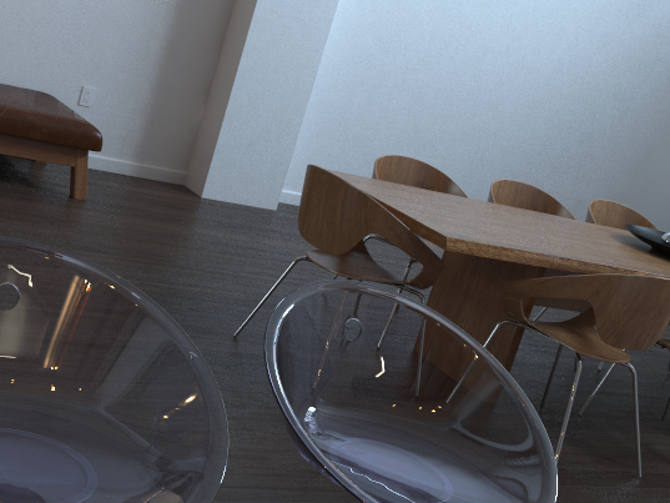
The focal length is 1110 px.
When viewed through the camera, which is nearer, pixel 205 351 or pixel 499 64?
pixel 205 351

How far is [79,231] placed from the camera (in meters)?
5.62

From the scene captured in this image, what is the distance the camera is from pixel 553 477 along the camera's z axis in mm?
1812

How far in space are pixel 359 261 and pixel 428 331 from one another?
2841 millimetres

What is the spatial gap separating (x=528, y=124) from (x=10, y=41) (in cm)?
430

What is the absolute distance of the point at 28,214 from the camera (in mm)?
5646

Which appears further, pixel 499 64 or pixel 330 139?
pixel 499 64

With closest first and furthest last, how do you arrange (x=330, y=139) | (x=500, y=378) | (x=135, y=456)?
1. (x=135, y=456)
2. (x=500, y=378)
3. (x=330, y=139)

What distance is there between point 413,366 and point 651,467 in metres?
3.16

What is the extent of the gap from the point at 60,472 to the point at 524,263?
3262 mm

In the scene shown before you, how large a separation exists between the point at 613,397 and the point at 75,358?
4516mm

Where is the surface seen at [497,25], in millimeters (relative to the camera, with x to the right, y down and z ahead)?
(1237, -1733, 8567)

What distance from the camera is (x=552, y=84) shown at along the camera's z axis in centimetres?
905

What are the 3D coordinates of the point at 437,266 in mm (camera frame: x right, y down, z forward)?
(410, 59, 4536)

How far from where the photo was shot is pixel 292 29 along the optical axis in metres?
7.32

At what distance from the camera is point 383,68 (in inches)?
321

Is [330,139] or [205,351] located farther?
[330,139]

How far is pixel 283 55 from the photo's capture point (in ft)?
24.1

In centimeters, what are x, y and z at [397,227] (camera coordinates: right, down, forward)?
(24, -9, 435)

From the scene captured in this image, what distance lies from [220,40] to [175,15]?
38 cm

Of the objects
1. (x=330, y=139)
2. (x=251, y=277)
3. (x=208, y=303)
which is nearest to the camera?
(x=208, y=303)

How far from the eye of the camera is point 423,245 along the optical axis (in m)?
4.43

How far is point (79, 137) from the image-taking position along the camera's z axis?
20.2 ft
